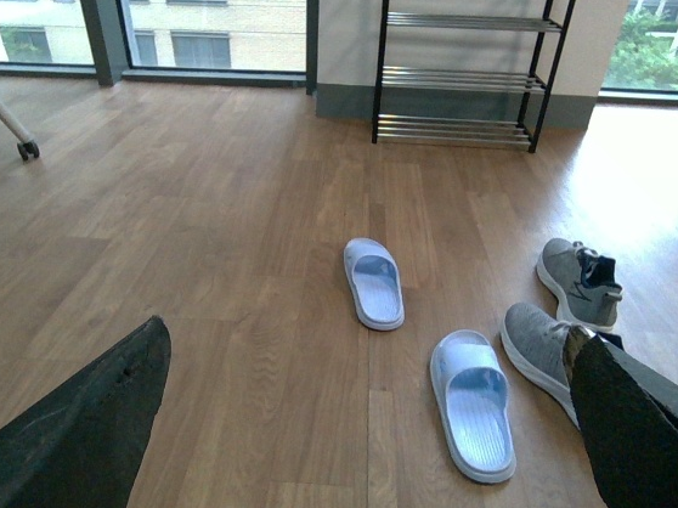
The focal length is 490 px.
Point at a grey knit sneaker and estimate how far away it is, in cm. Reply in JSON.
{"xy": [580, 275], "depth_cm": 83.2}
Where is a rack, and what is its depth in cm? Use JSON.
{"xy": [390, 128], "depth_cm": 159.2}
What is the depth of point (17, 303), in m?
0.87
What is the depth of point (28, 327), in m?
0.82
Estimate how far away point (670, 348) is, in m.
0.79
